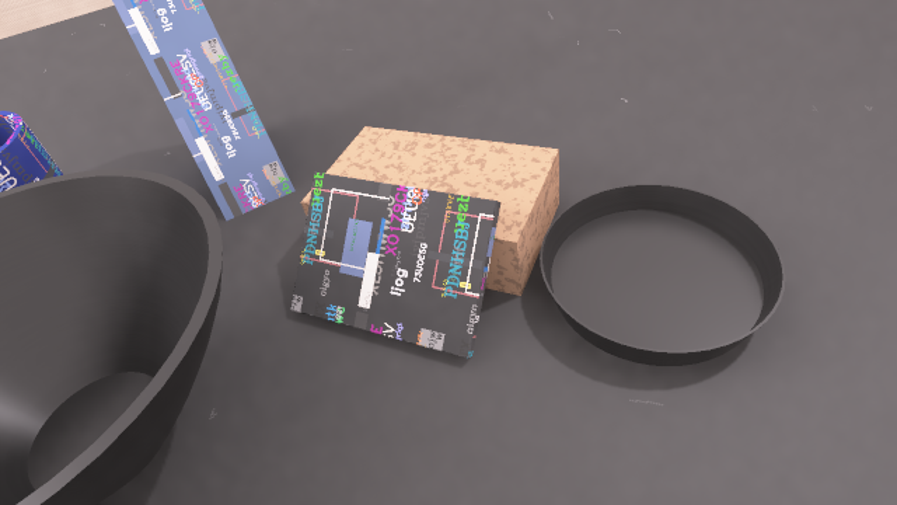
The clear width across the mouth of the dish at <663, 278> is 10.2 cm.
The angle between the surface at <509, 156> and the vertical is 90 deg.
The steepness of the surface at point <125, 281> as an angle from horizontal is 53 deg.
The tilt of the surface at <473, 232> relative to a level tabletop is 43 deg.
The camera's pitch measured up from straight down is 45 deg.
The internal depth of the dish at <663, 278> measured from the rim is 1.4 cm.
